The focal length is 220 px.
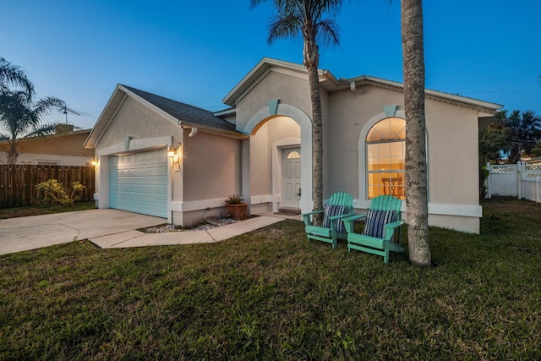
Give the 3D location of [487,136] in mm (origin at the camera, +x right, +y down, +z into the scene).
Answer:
(15214, -3084, 15664)

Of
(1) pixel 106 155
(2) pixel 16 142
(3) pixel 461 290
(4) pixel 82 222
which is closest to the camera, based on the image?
(3) pixel 461 290

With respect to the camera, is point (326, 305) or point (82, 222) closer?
point (326, 305)

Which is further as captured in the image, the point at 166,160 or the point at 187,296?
the point at 166,160

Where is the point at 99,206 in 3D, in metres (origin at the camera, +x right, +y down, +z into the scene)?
(-7.78, 1.19, 10.14)

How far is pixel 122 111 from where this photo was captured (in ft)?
29.3

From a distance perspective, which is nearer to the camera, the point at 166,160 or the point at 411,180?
the point at 411,180

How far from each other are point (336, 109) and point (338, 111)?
81 millimetres

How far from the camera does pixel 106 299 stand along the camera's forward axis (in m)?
2.72

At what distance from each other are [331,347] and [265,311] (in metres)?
0.79

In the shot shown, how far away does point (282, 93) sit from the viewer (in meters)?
7.38

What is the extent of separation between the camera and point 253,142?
27.3ft

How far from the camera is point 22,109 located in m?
11.7

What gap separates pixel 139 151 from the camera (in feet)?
28.3

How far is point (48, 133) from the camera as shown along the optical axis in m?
12.9

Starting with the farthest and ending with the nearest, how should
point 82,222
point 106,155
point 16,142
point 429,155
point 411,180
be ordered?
point 16,142 → point 106,155 → point 82,222 → point 429,155 → point 411,180

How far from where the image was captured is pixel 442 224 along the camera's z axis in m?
5.97

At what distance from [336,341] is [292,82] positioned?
6898 millimetres

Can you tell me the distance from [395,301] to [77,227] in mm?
8032

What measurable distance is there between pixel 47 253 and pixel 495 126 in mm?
33219

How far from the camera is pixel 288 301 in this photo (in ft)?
8.80

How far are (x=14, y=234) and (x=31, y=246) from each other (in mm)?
1696

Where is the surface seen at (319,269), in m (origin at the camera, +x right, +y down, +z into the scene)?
(0.79, 1.41, 3.55)
